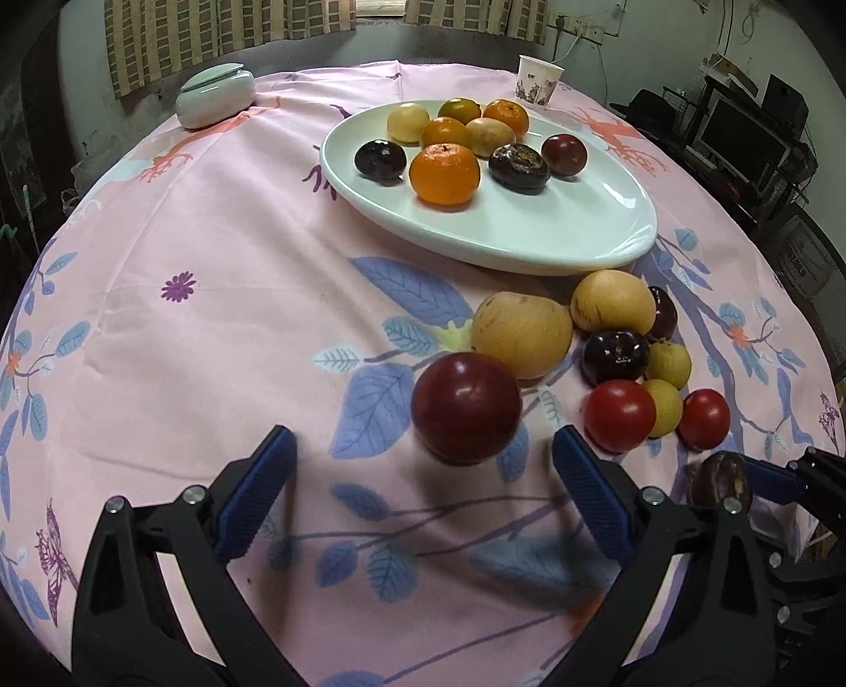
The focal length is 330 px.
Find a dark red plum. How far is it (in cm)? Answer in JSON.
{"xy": [466, 408], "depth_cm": 9.8}
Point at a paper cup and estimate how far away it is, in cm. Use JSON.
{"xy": [536, 82], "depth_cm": 35.6}
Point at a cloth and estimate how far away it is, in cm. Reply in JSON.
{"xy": [184, 328], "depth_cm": 14.1}
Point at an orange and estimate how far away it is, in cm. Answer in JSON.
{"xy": [446, 173], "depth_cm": 17.7}
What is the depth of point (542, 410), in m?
0.13
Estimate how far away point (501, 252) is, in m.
0.14
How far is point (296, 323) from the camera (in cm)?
14.9
